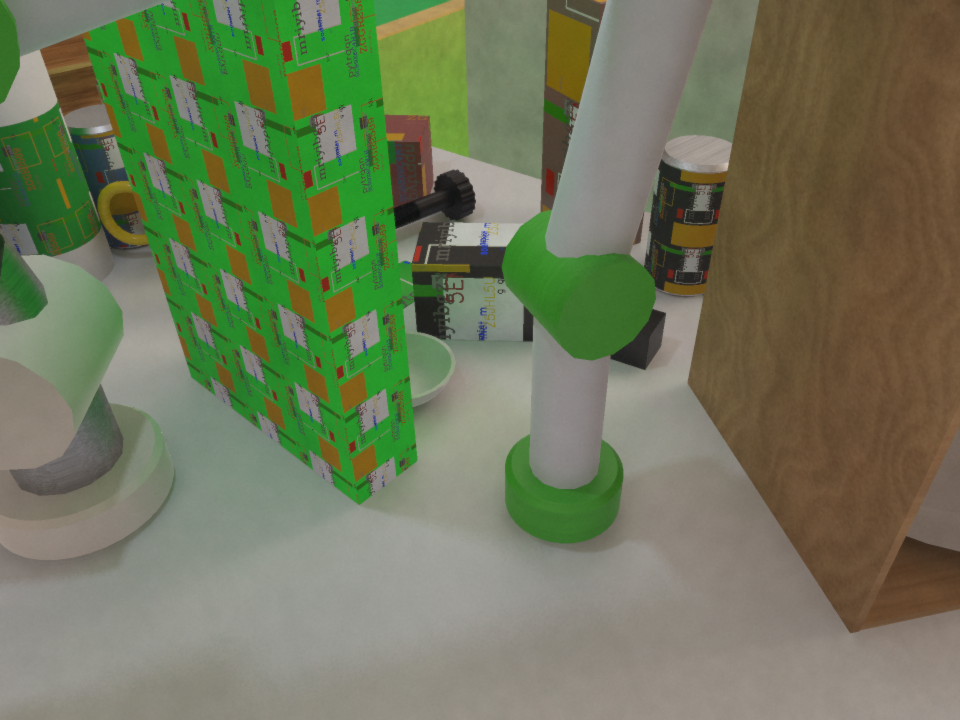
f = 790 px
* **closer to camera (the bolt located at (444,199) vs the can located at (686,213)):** The can.
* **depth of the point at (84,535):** 18.3 inches.
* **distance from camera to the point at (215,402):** 23.1 inches.
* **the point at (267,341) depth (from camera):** 18.9 inches.
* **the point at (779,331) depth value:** 17.9 inches.
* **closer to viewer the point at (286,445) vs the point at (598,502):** The point at (598,502).
